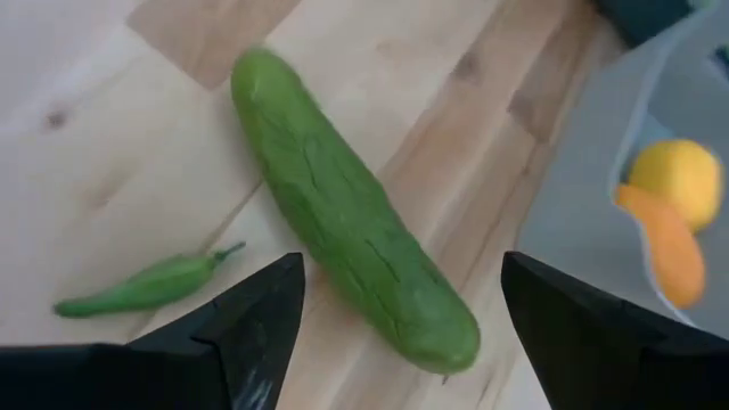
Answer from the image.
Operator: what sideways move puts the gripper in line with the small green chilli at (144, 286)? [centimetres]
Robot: 10 centimetres left
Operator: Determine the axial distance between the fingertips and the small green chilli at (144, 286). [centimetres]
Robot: 3 centimetres
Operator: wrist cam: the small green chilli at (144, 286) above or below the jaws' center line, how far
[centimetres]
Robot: 2 centimetres down
